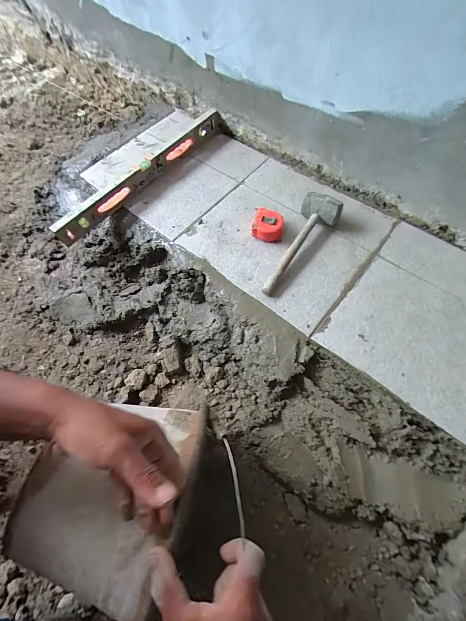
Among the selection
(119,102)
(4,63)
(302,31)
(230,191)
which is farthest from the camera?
(4,63)

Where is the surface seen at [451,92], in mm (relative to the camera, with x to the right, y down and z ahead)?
(377, -377, 488)

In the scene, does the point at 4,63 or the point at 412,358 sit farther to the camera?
the point at 4,63

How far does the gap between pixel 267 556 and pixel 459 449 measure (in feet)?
1.238

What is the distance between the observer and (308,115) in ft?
2.288

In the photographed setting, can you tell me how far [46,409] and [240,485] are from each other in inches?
16.01

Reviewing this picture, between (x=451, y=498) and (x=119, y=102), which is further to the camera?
(x=119, y=102)

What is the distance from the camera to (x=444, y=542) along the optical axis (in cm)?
46.3

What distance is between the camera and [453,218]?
0.639 m

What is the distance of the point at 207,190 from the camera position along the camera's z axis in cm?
80.3

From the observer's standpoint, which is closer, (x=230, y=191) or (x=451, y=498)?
(x=451, y=498)

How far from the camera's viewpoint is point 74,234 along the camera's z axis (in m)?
0.720

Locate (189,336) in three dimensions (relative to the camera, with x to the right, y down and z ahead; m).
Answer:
(-0.098, 0.059, 0.645)

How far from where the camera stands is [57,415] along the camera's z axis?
0.260 meters

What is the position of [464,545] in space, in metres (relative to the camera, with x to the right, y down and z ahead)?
(0.366, 0.372, 0.448)

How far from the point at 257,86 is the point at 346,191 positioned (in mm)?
356

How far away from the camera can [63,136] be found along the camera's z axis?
1.049 meters

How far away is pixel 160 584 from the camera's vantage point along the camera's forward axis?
27.0 centimetres

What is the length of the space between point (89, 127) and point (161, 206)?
59.4cm

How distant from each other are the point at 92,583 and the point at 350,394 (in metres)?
0.471

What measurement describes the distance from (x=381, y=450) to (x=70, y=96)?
5.086 feet

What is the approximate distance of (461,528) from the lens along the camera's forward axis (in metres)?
0.455

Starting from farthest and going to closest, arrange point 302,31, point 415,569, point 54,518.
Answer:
point 302,31
point 415,569
point 54,518
